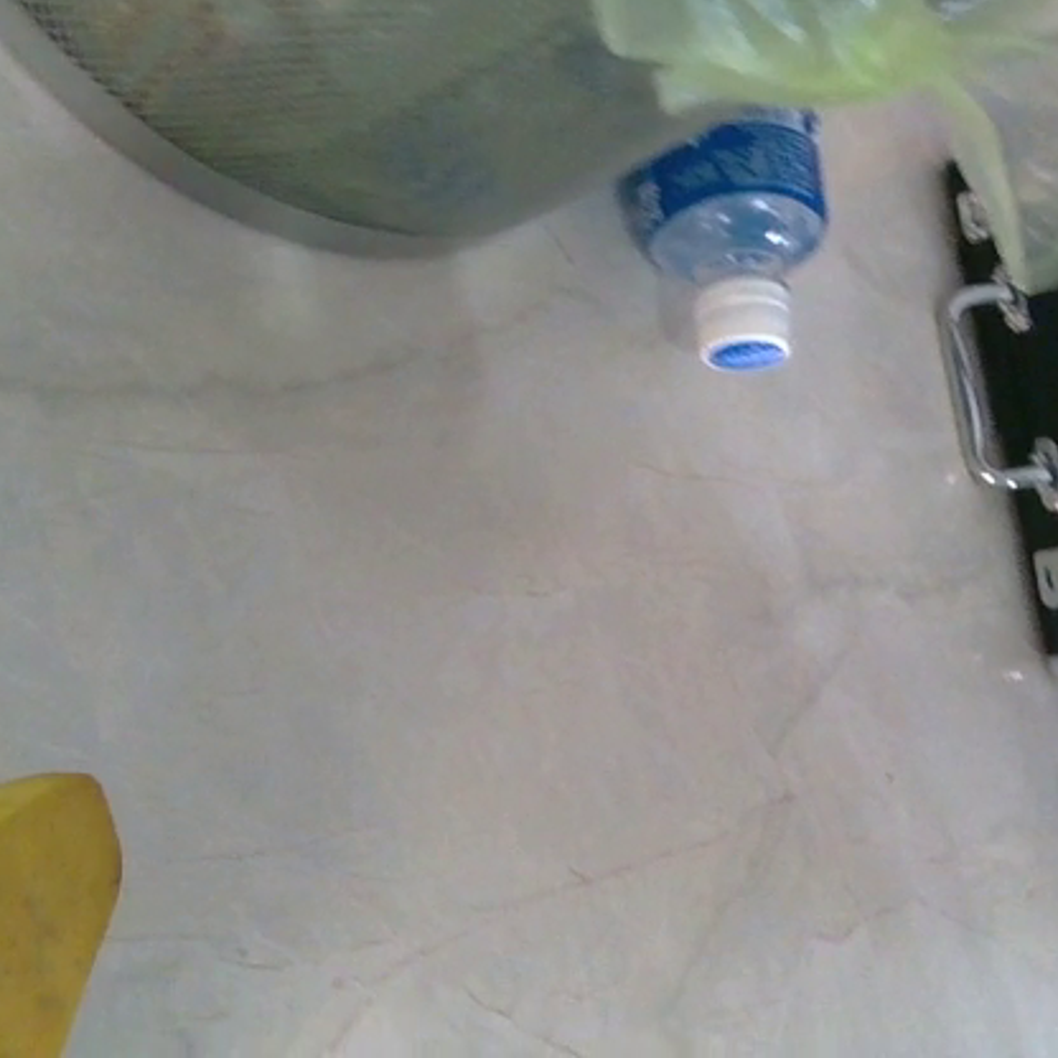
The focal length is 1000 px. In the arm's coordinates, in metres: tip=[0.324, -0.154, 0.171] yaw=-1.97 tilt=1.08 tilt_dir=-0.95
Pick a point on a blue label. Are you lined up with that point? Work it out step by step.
Blue label: at (741, 161)
Where the gripper would land if it went straight down: (63, 848)
Offset right in the image ≈ 0.143 m
Offset up in the image ≈ 0.205 m
Image right, in the arm's axes = (cos(yaw), sin(yaw)) = (cos(-1.97), sin(-1.97)) = (-0.389, -0.921)
Image up, in the arm's axes = (-sin(yaw), cos(yaw)) = (0.921, -0.389)
Move = offset right × image right + offset up × image up = 0.143 × (-0.389, -0.921) + 0.205 × (0.921, -0.389) = (0.133, -0.211) m
New position = tip + move = (0.324, -0.154) + (0.133, -0.211) = (0.457, -0.365) m
Distance to move = √(0.133² + (-0.211)²) = 0.249 m
Lined up (within 0.02 m)? 0.249 ≥ 0.02, so no
